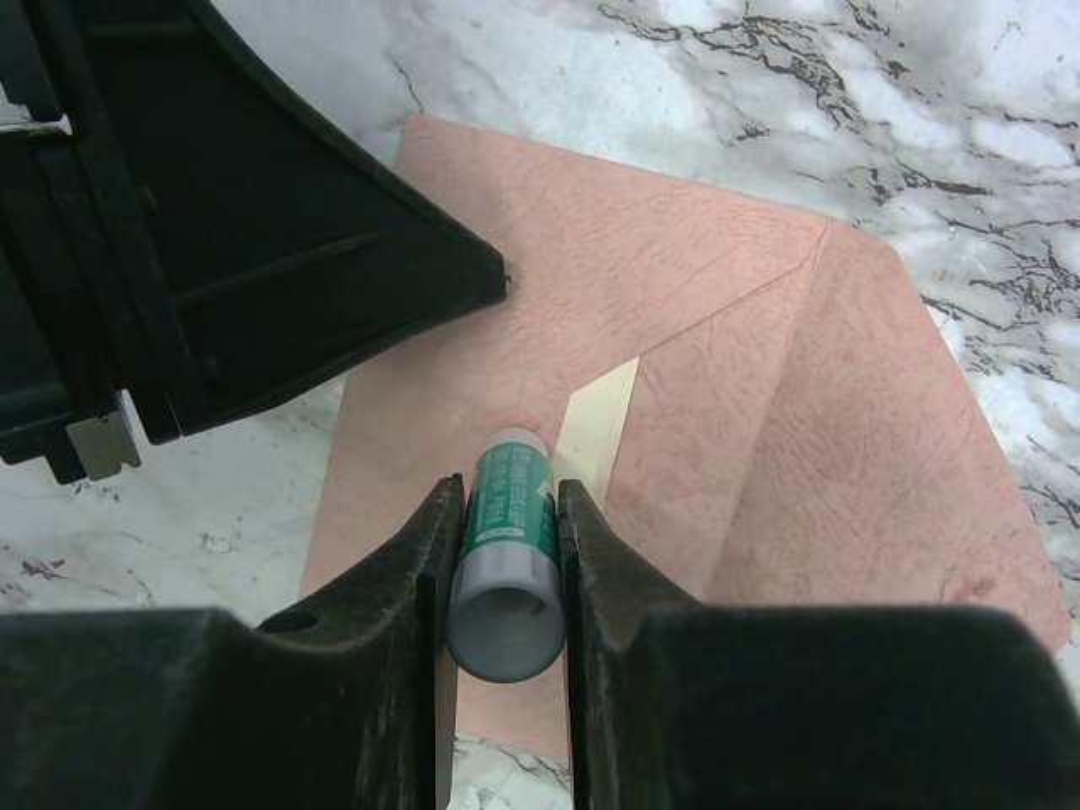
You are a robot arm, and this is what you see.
greater camera distance (the envelope at (x=807, y=459), the glue stick at (x=503, y=616)): The envelope
the glue stick at (x=503, y=616) aperture needed: 0.017 meters
the narrow pale-yellow strip at (x=594, y=421) distance from the envelope at (x=807, y=459): 0.056 meters
